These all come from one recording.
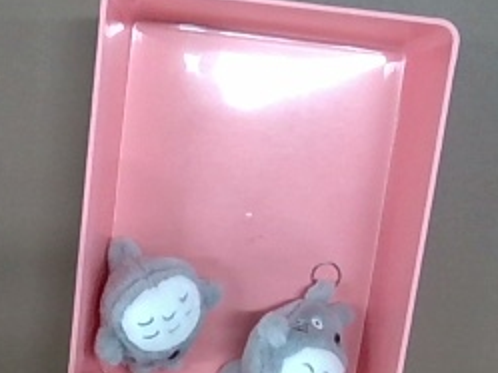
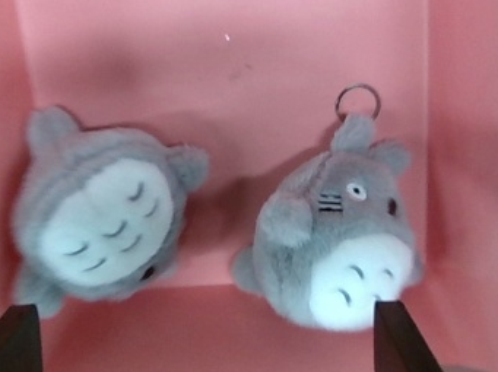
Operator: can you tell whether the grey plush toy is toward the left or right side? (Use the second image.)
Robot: Left
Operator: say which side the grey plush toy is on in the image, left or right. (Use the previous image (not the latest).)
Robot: Left
